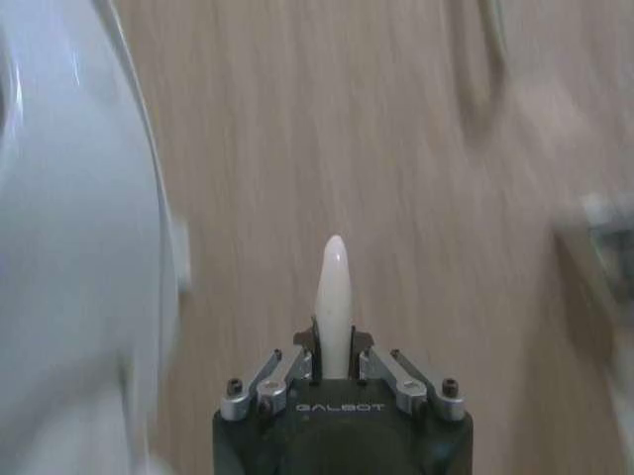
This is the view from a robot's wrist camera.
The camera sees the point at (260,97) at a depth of 45.8 centimeters.
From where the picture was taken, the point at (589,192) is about 37.3 centimeters away.
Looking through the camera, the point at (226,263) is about 47.7 centimeters away.
